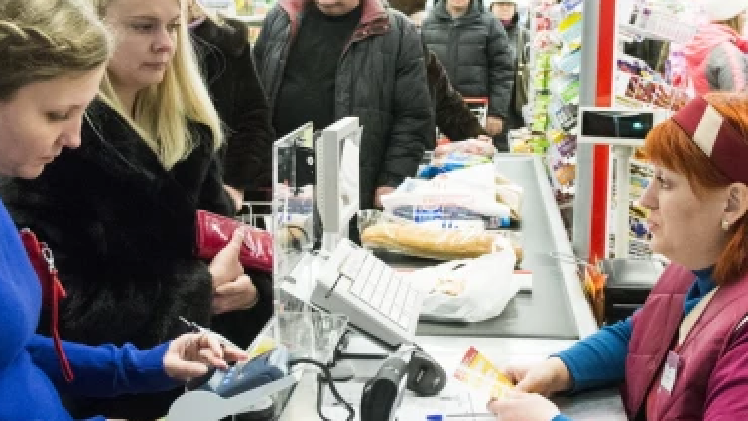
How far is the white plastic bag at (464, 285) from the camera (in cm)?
238.7
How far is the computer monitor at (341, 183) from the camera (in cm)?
210.0
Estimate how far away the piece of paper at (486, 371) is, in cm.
184.2
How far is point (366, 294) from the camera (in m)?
1.91
